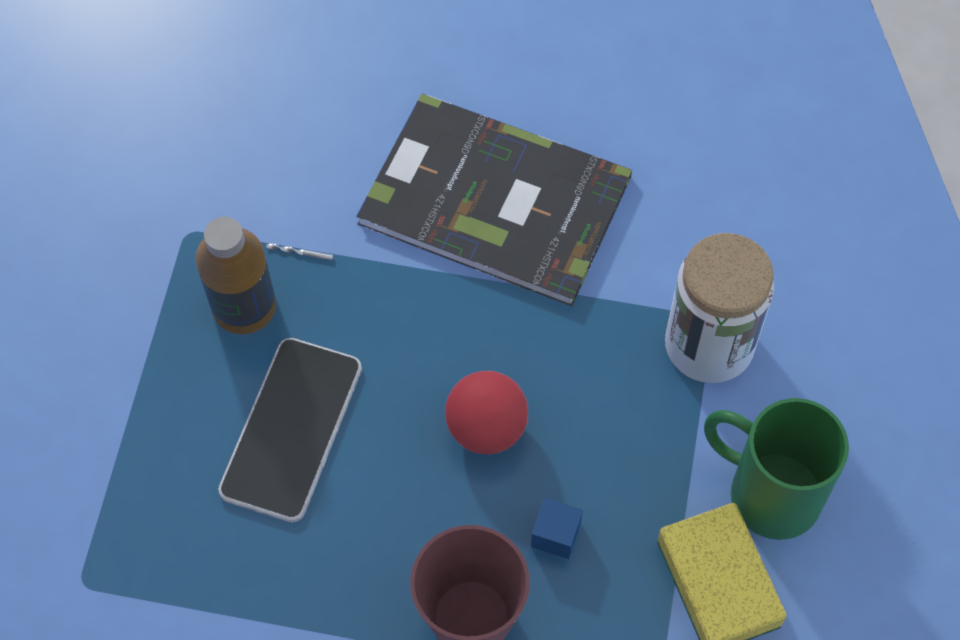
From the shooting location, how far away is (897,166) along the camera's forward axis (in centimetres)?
152.3

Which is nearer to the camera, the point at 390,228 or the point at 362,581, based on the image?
the point at 362,581

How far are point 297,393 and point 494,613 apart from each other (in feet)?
0.805

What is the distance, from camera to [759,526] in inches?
53.54

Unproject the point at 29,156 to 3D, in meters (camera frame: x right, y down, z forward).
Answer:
(-0.399, -0.145, 1.533)

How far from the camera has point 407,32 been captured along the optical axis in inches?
62.55

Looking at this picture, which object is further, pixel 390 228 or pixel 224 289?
pixel 390 228

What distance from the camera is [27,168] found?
1528 millimetres

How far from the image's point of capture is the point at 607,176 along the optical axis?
4.933 ft

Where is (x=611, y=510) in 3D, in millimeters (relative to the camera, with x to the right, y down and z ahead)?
(105, 153, 1385)

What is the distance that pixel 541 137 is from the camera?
152.1cm

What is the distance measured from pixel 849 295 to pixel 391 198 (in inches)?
15.75

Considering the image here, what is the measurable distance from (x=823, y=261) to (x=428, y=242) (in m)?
0.339

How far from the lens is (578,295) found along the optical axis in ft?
4.821

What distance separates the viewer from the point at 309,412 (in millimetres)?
1415

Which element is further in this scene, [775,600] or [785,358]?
[785,358]

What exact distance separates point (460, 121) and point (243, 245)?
26.2 centimetres
